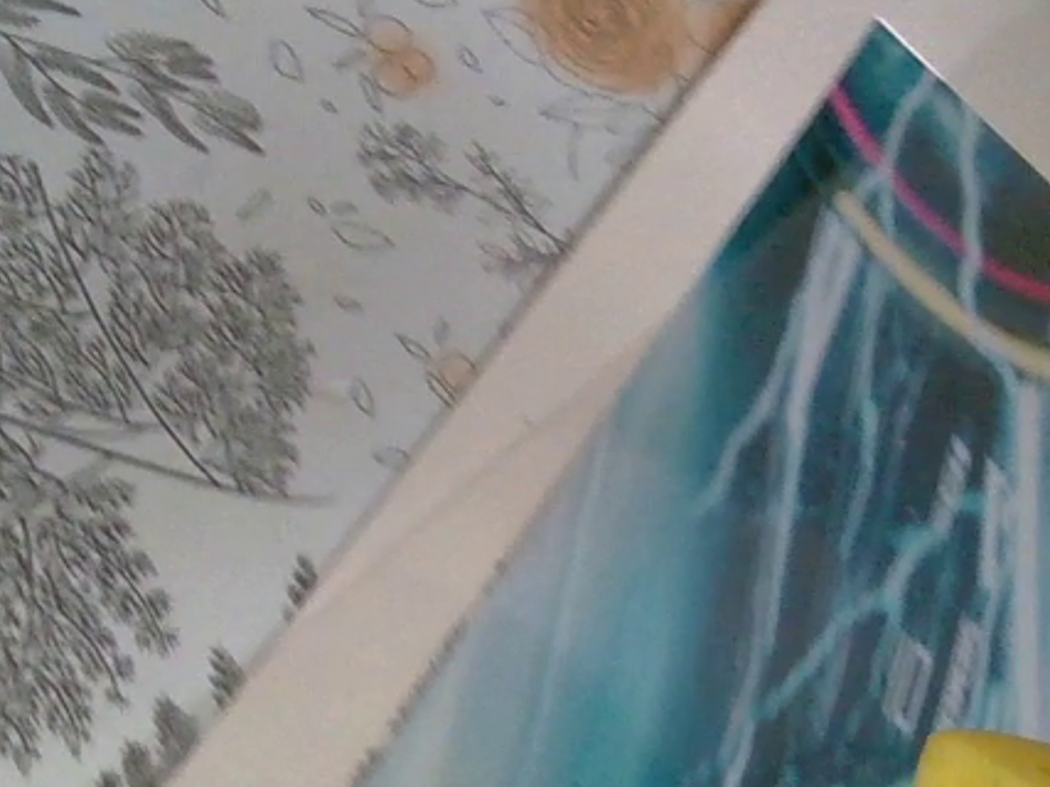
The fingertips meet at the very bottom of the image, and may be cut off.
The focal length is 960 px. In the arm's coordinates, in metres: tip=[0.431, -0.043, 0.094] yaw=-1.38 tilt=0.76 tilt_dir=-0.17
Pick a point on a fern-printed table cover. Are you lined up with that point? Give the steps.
Fern-printed table cover: pixel (99, 190)
Spot straight below the gripper: (311, 737)
Offset right in the picture ≈ -0.041 m
Offset up in the picture ≈ 0.095 m
Picture right, in the arm's axes = (cos(yaw), sin(yaw)) = (cos(-1.38), sin(-1.38)) = (0.190, -0.982)
Picture up, in the arm's axes = (-sin(yaw), cos(yaw)) = (0.982, 0.190)
Move = offset right × picture right + offset up × picture up = -0.041 × (0.190, -0.982) + 0.095 × (0.982, 0.190) = (0.085, 0.058) m
New position = tip + move = (0.431, -0.043) + (0.085, 0.058) = (0.516, 0.015) m
Distance to move = √(0.085² + 0.058²) = 0.103 m
Lined up (within 0.02 m)? 0.103 ≥ 0.02, so no
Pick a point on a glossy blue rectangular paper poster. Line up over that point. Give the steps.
Glossy blue rectangular paper poster: pixel (886, 502)
Spot straight below the gripper: (311, 737)
Offset right in the picture ≈ 0.125 m
Offset up in the picture ≈ 0.044 m
Picture right, in the arm's axes = (cos(yaw), sin(yaw)) = (cos(-1.38), sin(-1.38)) = (0.190, -0.982)
Picture up, in the arm's axes = (-sin(yaw), cos(yaw)) = (0.982, 0.190)
Move = offset right × picture right + offset up × picture up = 0.125 × (0.190, -0.982) + 0.044 × (0.982, 0.190) = (0.067, -0.114) m
New position = tip + move = (0.431, -0.043) + (0.067, -0.114) = (0.498, -0.157) m
Distance to move = √(0.067² + (-0.114)²) = 0.132 m
Lined up before the move (within 0.02 m)? 0.132 ≥ 0.02, so no
